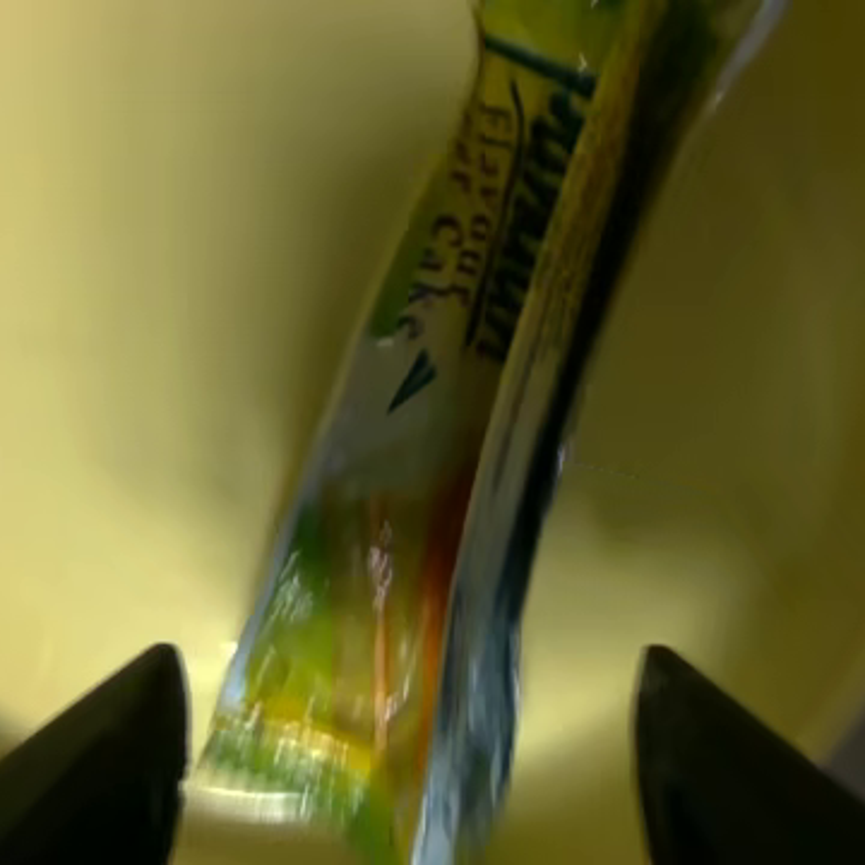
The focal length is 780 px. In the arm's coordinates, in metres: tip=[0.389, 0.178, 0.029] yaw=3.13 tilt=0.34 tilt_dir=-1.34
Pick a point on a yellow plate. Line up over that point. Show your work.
Yellow plate: pixel (20, 215)
Spot straight below the gripper: (416, 635)
Gap right in the picture ≈ -0.065 m
Gap up in the picture ≈ 0.066 m
Picture right, in the arm's axes = (cos(yaw), sin(yaw)) = (cos(3.13), sin(3.13)) = (-1.000, 0.012)
Picture up, in the arm's axes = (-sin(yaw), cos(yaw)) = (-0.012, -1.000)
Move = gap right × picture right + gap up × picture up = -0.065 × (-1.000, 0.012) + 0.066 × (-0.012, -1.000) = (0.064, -0.067) m
New position = tip + move = (0.389, 0.178) + (0.064, -0.067) = (0.453, 0.111) m
Length of the move = √(0.064² + (-0.067)²) = 0.093 m
Already lined up (within 0.02 m)? 0.093 ≥ 0.02, so no
